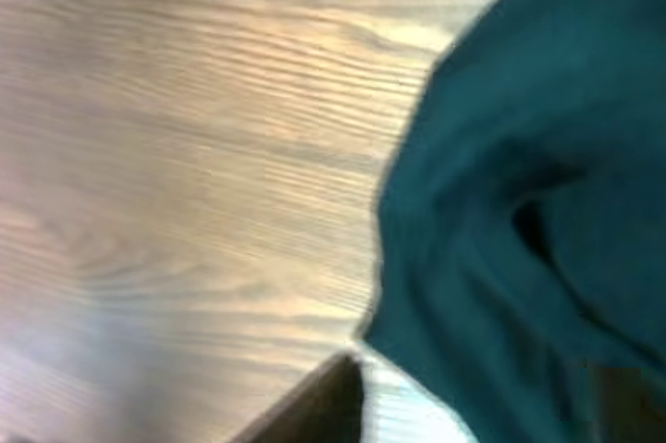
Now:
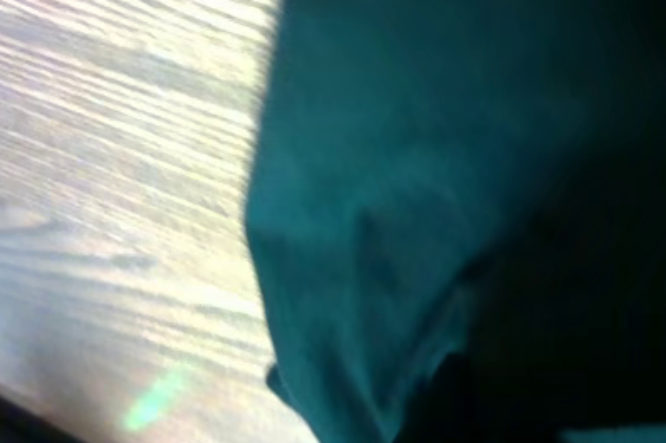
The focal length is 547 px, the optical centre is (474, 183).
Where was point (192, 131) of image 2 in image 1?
[322, 186]
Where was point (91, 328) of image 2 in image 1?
[202, 360]
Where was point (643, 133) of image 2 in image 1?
[562, 153]
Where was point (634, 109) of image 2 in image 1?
[556, 142]
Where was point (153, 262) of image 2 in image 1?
[271, 287]
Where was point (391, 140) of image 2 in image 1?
[439, 176]
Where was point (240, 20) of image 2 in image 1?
[363, 120]
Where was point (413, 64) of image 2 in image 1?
[451, 134]
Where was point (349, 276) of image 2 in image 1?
[411, 263]
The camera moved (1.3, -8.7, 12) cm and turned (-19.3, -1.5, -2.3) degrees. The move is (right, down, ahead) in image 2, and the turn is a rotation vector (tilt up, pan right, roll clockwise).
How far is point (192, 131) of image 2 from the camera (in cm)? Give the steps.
In image 1: (322, 186)
Lens distortion: small
Without the rotation = (322, 186) rotated by (19.3, 1.5, 2.3) degrees = (333, -11)
Shift in y = -11 - 131 = -142 px
Pixels from centre = -11 - 183 = -194 px
Depth = (focal length · move down - pixels from centre · move ahead) / shift = (547 · (-8.7) - (-194) · 12) / (-142) = (-4758.9 - (-2328)) / (-142) = -2430.9 / (-142) = 17.1 cm
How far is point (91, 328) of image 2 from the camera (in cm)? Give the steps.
In image 1: (202, 360)
Lens distortion: small
Without the rotation = (202, 360) rotated by (19.3, 1.5, 2.3) degrees = (229, 159)
Shift in y = 159 - 328 = -169 px
Pixels from centre = 159 - 183 = -24 px
Depth = (focal length · move down - pixels from centre · move ahead) / shift = (547 · (-8.7) - (-24) · 12) / (-169) = (-4758.9 - (-288)) / (-169) = -4470.9 / (-169) = 26.5 cm
